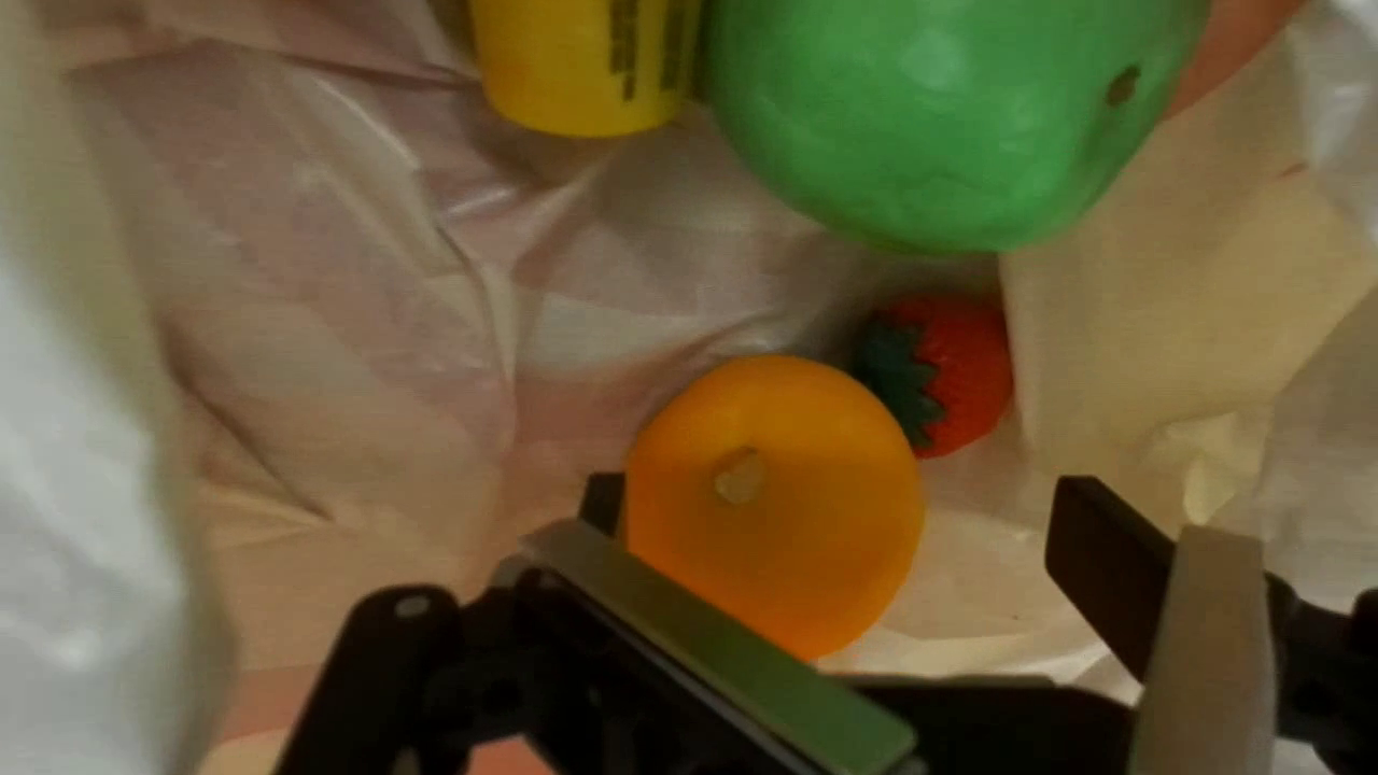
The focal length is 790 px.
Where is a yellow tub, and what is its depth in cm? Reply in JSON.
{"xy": [587, 65], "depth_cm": 11.9}
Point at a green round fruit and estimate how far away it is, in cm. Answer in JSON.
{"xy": [947, 108], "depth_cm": 11.3}
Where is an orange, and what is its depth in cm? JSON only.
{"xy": [775, 517], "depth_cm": 17.9}
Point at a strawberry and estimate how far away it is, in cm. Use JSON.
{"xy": [964, 370], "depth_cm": 19.4}
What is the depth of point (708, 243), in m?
0.185
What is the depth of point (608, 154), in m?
0.165
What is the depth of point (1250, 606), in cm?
10.6
